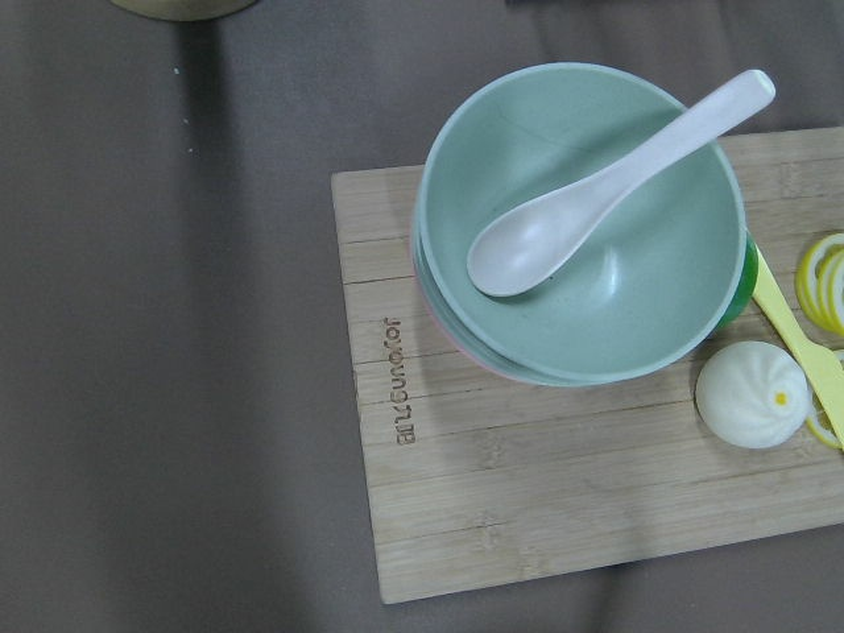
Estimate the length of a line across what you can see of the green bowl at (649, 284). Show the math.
Real size ≈ 13.4 cm
Edge pixels: (468, 99), (691, 349)
Size in pixels = √((691 − 468)² + (349 − 99)²) = 335 px
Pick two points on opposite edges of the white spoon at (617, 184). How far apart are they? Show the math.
Real size ≈ 14.9 cm
Edge pixels: (472, 281), (771, 82)
Size in pixels = √((771 − 472)² + (281 − 82)²) = 359 px
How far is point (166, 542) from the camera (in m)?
0.327
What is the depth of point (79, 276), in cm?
33.5
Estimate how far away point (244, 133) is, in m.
0.352
